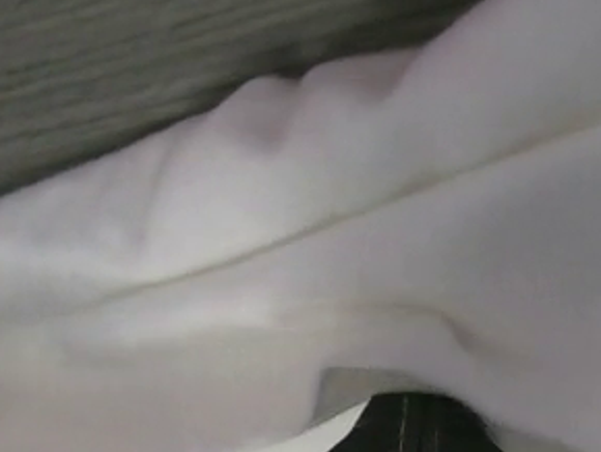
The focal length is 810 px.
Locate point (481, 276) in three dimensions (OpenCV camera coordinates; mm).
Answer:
(28, 8, 122)

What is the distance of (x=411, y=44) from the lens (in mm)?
122

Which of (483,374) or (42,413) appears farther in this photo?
(42,413)

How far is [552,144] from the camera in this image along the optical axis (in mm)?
112

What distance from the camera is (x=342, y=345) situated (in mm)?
136

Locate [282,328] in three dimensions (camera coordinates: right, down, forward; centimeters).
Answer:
(-0.3, 1.8, 14.1)

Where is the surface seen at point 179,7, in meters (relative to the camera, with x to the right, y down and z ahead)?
(-0.018, -0.034, 0.134)

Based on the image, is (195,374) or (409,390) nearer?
(409,390)

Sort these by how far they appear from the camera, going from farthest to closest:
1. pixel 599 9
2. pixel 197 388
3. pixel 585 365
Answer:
pixel 197 388 → pixel 585 365 → pixel 599 9

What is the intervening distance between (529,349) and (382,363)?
0.024 metres

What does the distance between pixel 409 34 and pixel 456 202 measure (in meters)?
0.026

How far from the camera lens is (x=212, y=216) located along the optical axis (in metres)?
0.135

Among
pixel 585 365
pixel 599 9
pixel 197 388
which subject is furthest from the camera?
pixel 197 388

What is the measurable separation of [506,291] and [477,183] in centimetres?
1.8

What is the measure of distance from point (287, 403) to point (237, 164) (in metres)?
0.043

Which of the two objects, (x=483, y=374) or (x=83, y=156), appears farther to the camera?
(x=83, y=156)

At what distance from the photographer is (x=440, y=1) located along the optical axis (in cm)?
11.7

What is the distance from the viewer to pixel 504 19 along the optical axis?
10.8cm

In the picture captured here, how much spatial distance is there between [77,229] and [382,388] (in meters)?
0.060

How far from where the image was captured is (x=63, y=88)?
0.491ft

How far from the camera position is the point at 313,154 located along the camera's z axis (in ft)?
0.408

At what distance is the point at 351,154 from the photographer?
4.82 inches

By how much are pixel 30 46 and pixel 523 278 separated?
0.091 metres
